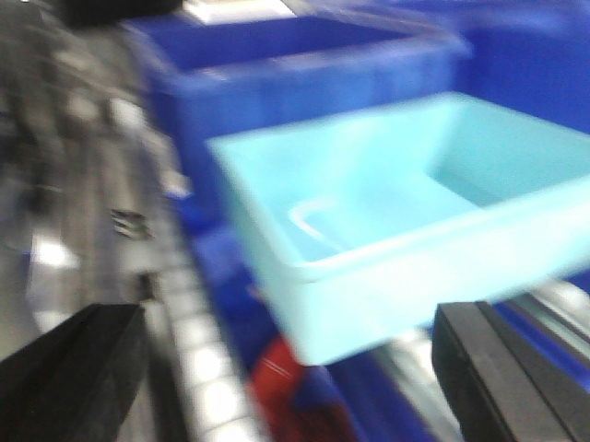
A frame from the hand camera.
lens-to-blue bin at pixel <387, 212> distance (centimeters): 51
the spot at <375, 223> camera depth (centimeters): 50
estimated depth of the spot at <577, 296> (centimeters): 44
